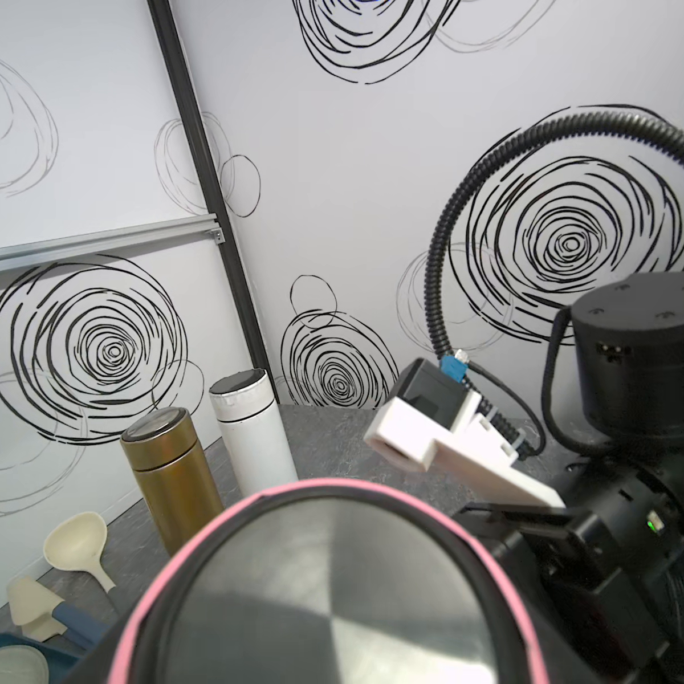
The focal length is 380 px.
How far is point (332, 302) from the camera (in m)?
0.805
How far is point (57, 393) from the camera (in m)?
0.621
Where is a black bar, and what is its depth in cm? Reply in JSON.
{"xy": [238, 272], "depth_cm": 89.5}
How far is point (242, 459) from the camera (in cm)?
40.0
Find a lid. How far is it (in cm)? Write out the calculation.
Location: (162, 435)
Edges: (148, 414), (170, 462)
Span in pixels = sqrt((170 - 148)^2 + (462 - 414)^2) = 53 px
Actual span ≈ 5.1 cm
Depth = focal length * actual span / span in pixels = 380 * 5.1 / 53 = 36.6 cm
